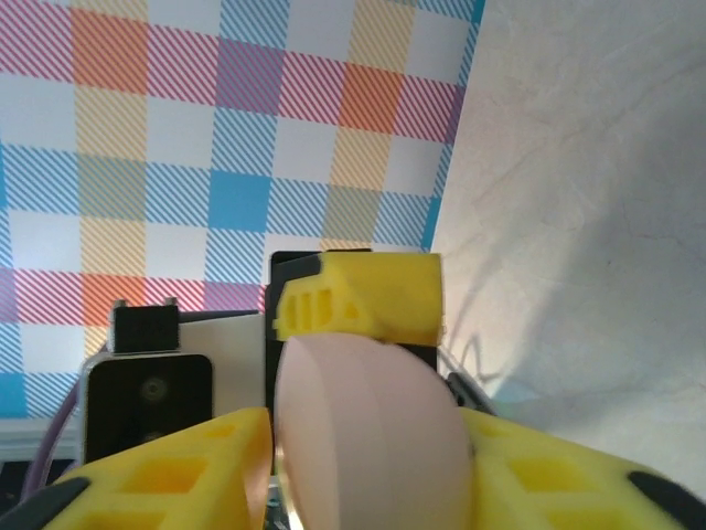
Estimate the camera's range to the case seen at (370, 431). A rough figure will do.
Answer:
0.06m
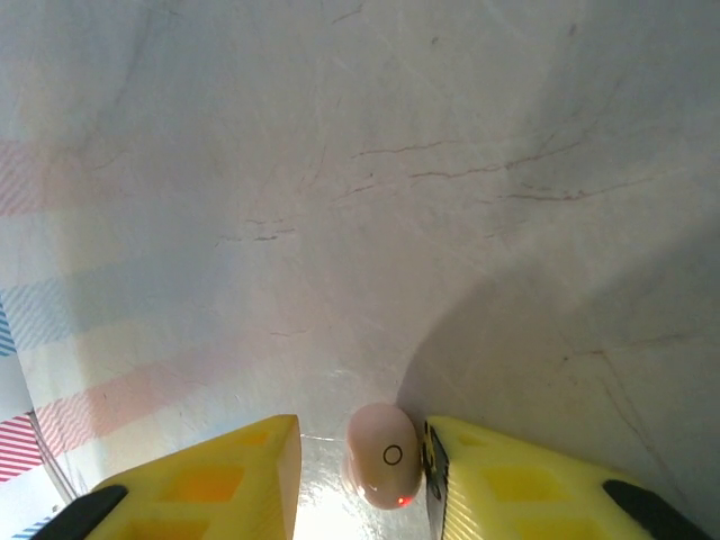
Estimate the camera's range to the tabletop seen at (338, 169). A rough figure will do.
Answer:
0.09m
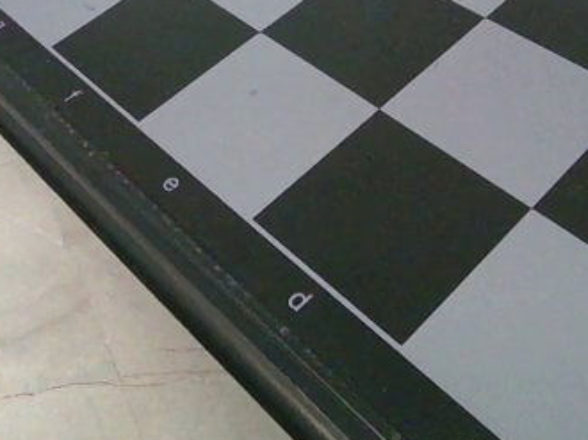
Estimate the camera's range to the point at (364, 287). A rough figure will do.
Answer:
0.14m
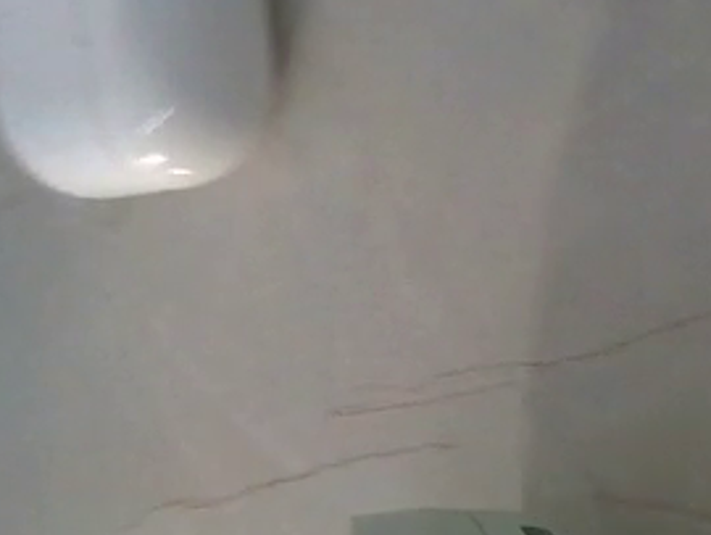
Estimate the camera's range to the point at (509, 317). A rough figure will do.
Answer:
0.12m
